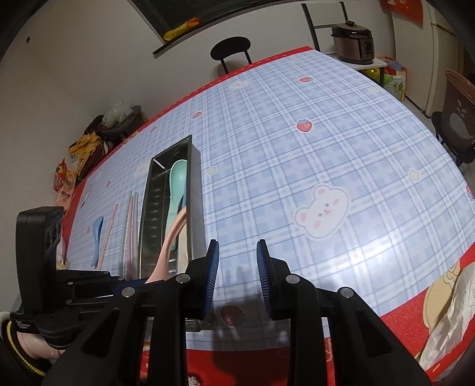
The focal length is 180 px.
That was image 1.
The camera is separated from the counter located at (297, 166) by 8.8 inches.
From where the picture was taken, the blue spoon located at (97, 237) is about 13.9 inches away.
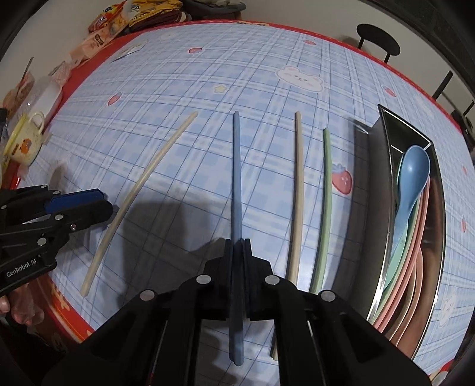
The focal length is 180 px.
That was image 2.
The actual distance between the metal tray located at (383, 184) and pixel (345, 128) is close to 3.3 inches.
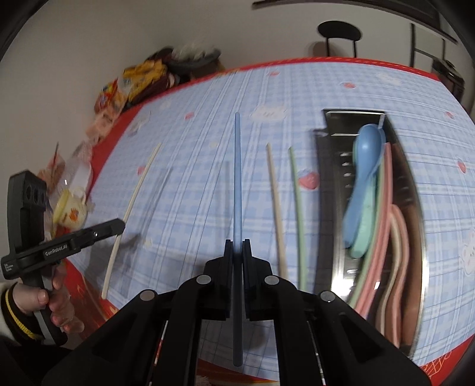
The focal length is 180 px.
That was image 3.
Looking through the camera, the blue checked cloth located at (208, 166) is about 10.8 inches away.
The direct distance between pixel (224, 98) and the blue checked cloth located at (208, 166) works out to 7.8 inches.
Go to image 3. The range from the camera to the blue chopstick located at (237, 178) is 6.1 inches.
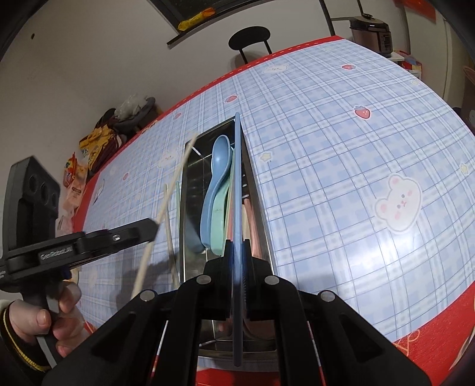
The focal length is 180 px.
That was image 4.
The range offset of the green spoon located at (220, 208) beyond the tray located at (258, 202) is 1.7 inches.
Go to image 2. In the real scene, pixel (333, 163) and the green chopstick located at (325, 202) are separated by 1.6 inches, point to point.
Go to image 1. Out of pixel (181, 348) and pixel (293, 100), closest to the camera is pixel (181, 348).
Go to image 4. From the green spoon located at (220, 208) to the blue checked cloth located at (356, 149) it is 7.1 inches.
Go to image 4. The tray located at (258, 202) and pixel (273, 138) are 4.8 inches apart.
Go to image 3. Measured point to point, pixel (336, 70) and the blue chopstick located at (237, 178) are 15.3 inches apart.
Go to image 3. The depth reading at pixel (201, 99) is 15.9 inches.
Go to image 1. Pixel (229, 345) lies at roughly 5.9 inches from the camera.
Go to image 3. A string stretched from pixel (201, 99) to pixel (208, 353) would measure 19.5 inches.
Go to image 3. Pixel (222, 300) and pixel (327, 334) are 1.8 inches apart.
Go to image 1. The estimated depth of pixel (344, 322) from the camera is 1.9 inches.
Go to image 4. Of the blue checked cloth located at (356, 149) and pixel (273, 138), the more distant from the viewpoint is pixel (273, 138).
